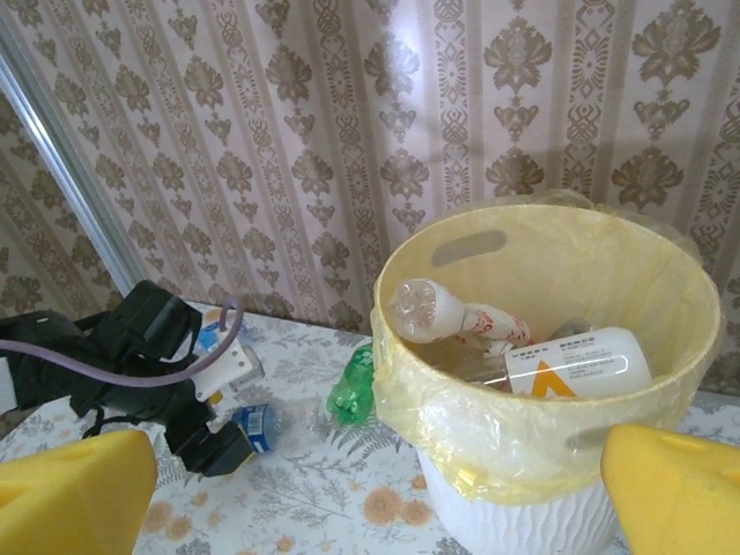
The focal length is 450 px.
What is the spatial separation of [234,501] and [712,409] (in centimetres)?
62.9

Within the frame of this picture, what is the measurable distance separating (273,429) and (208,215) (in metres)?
0.392

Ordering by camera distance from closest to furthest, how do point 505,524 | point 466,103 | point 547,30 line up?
point 505,524
point 547,30
point 466,103

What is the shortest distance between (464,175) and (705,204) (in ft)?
0.876

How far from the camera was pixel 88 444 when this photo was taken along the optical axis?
0.083m

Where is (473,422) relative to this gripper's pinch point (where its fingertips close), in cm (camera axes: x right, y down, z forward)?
(6.2, 5.6, 19.1)

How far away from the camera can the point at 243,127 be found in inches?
25.73

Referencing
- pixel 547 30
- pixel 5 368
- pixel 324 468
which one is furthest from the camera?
pixel 324 468

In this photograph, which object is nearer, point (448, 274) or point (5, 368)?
point (5, 368)

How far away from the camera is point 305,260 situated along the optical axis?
0.765 m

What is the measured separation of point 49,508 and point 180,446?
46.9 cm

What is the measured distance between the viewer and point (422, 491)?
54.7 cm

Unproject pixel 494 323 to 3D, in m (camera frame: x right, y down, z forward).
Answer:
(0.116, 0.044, 0.432)

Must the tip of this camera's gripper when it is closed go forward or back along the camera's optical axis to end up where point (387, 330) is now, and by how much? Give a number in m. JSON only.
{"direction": "forward", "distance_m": 0.258}

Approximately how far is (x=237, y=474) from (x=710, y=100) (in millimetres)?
693

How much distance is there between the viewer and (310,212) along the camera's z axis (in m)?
0.700

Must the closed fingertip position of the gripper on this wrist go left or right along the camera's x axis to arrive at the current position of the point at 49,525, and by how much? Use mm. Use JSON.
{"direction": "left", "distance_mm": 48}

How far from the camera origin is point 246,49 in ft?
1.901

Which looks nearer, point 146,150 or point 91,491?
point 91,491

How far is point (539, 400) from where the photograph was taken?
274mm

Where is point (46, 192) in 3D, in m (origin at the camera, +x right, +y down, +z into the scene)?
(-0.588, -0.152, 0.804)

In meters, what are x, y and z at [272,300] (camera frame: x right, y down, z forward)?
(-0.192, 0.043, 0.858)

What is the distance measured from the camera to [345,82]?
55.9cm

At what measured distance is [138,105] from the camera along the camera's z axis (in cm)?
70.2

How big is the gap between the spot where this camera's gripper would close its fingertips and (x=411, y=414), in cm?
22.5

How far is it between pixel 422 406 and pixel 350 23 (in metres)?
0.436

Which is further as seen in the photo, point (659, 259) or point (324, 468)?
point (324, 468)
